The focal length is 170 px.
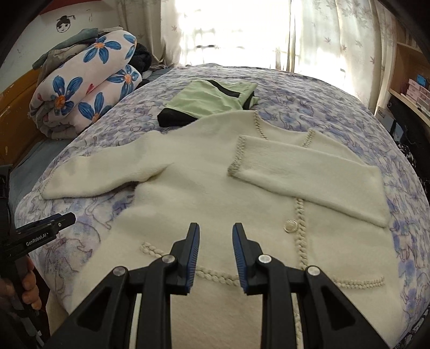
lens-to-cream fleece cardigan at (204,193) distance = 277 mm
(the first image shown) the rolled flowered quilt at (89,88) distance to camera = 467 mm
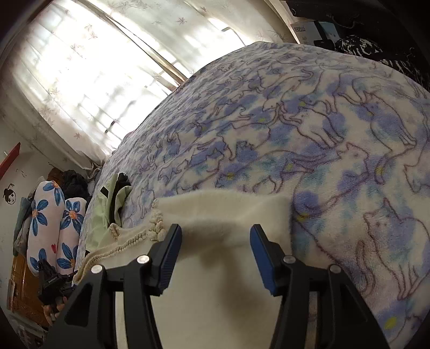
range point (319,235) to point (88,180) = 1598 mm
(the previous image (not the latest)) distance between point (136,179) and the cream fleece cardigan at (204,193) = 133 mm
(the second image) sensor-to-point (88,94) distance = 848 mm
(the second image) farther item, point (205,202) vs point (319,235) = Point (205,202)
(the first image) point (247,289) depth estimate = 66 mm
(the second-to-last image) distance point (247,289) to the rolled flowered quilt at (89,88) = 842 mm
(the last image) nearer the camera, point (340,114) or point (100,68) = Point (340,114)
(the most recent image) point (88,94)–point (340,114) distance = 1487 mm
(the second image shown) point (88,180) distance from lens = 1147 mm
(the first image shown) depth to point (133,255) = 196 mm
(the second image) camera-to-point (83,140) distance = 1045 mm
